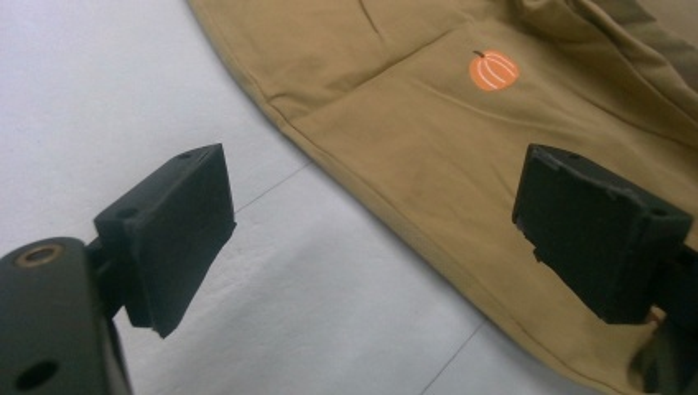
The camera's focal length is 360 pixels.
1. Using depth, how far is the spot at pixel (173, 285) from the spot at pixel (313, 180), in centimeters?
~8 cm
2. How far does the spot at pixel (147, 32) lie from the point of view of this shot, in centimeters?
~18 cm
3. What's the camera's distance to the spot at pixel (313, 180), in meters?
~0.15 m
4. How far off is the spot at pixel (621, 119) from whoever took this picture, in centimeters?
~17 cm
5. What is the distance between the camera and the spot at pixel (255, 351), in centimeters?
~12 cm
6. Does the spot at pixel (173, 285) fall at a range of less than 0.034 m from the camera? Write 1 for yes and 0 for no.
0
